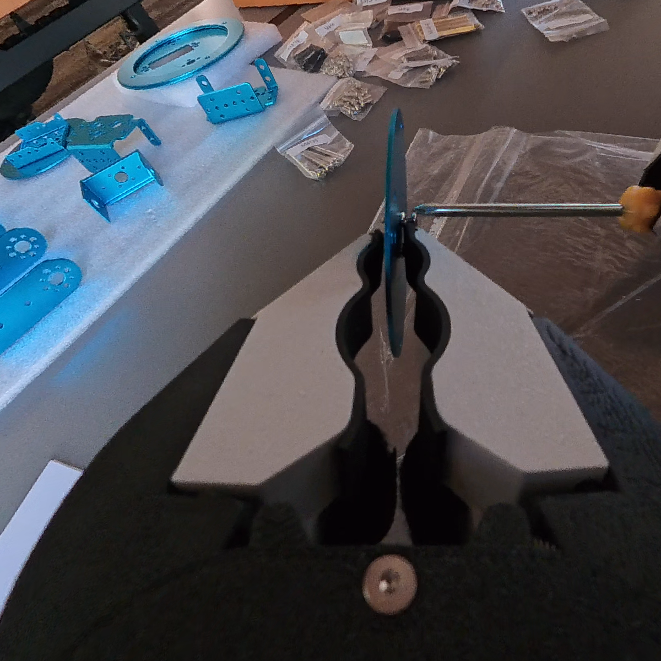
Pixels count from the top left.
distance camera the point at column 237, row 59 Around 37.7 cm.
Estimate the distance that separates the point at column 523, row 495 and the point at column 616, row 292. approx 14.6 cm
does the camera sit more than 40 cm from the point at column 616, row 292
(yes/no) no
What distance is there between the point at column 272, row 156 and the point at column 291, row 521? roughly 28.6 cm
Given the point at column 78, row 82 and the point at column 523, row 495, return the one closer to the camera. That's the point at column 523, row 495.
Please report the distance between the lens and the point at column 328, row 44. 34.2 cm.
